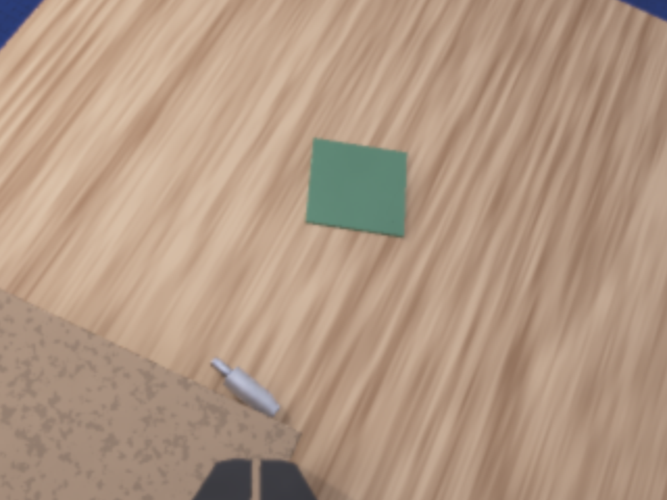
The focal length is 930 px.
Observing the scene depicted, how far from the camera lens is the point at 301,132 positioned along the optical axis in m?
0.50

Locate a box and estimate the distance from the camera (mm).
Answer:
[48,432], 364 mm

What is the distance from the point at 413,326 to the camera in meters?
0.46

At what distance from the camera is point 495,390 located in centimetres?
45.5

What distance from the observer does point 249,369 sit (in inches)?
17.14

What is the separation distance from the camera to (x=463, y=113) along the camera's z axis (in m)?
0.53

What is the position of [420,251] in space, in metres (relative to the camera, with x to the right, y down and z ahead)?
(0.044, 0.000, 0.481)

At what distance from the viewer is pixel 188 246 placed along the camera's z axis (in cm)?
45.7

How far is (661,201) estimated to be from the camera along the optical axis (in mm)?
524

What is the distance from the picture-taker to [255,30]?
0.53 meters

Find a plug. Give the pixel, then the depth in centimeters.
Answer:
(246, 388), 42.0 centimeters

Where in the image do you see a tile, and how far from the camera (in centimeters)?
(357, 188), 48.8 centimeters
